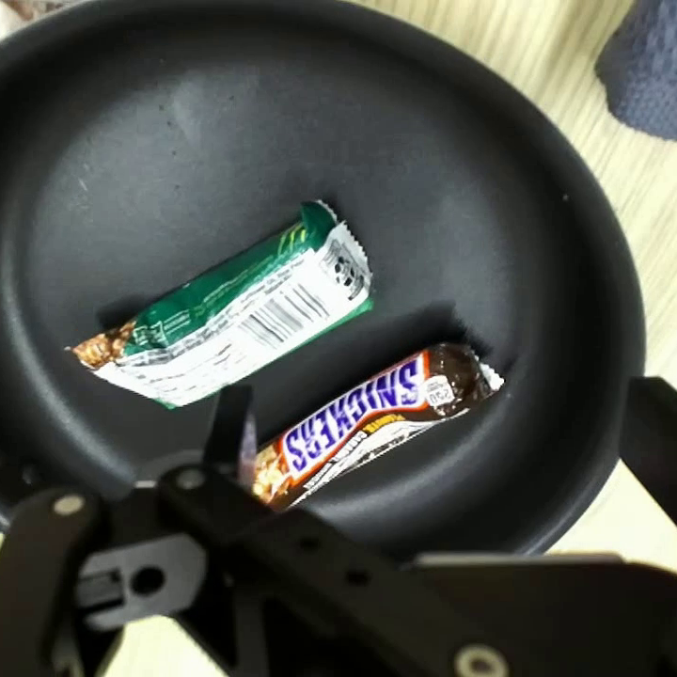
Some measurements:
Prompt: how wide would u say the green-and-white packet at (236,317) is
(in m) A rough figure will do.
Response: About 0.05 m, judging by the image.

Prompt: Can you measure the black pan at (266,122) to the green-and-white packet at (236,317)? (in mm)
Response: The distance is about 74 mm.

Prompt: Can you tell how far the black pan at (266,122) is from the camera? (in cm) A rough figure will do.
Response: I'd say 26 cm.

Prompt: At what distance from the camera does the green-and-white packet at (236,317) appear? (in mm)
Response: Depth: 267 mm.

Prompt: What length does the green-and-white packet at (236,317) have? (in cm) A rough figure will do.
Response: Estimated 12 cm.

